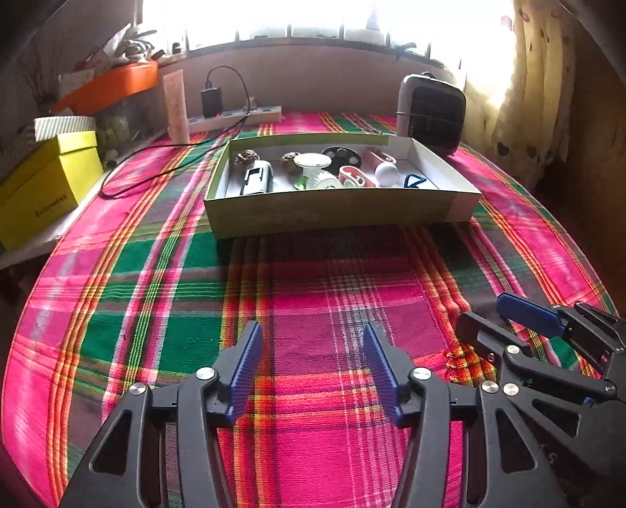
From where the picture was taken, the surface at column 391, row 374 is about 7.7cm away.
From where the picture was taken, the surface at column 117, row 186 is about 25.6cm away.
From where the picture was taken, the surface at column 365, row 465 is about 7.9cm away.
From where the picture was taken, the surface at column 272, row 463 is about 8.0cm away.
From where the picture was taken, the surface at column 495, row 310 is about 13.6cm away.
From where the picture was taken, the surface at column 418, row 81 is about 26.3cm away.
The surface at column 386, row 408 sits 7.3cm from the camera.
